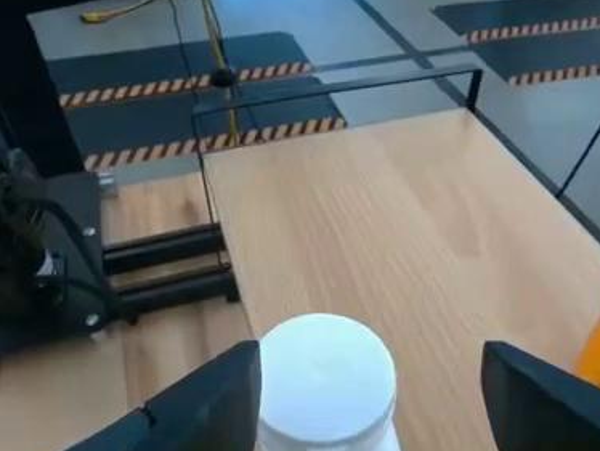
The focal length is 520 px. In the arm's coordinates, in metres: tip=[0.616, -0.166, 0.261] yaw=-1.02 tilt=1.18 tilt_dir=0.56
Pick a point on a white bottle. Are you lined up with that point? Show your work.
White bottle: at (326, 430)
Where the gripper would land if lowered vertically: (371, 431)
Offset right in the image ≈ -0.010 m
Offset up in the image ≈ -0.002 m
Image right, in the arm's axes = (cos(yaw), sin(yaw)) = (cos(-1.02), sin(-1.02)) = (0.523, -0.852)
Image up, in the arm's axes = (-sin(yaw), cos(yaw)) = (0.852, 0.523)
Move = offset right × image right + offset up × image up = -0.010 × (0.523, -0.852) + (-0.002) × (0.852, 0.523) = (-0.007, 0.007) m
Target = tip + move = (0.616, -0.166) + (-0.007, 0.007) = (0.609, -0.159) m
Length of the move = √((-0.007)² + 0.007²) = 0.010 m
Lined up (within 0.02 m)? 0.010 < 0.02, so yes
